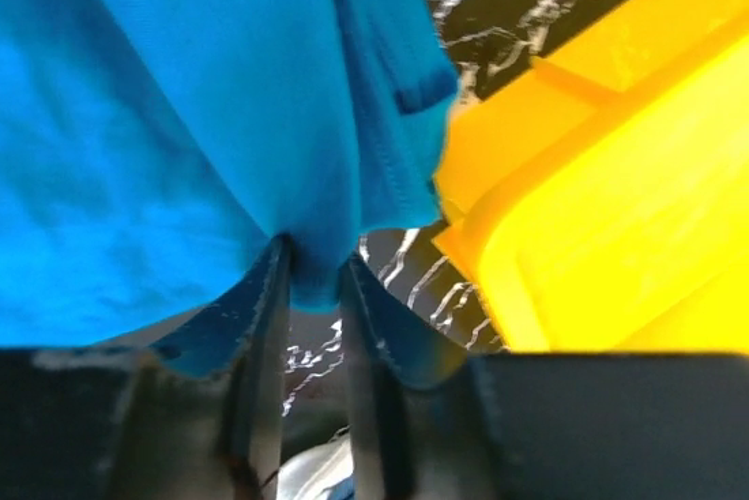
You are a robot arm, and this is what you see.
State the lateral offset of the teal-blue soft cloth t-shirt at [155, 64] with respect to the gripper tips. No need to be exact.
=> Left 3 cm.
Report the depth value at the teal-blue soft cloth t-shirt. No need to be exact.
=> 12 cm.
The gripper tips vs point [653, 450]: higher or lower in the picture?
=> Higher.
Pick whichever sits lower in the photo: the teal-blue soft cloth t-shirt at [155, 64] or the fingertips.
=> The fingertips.
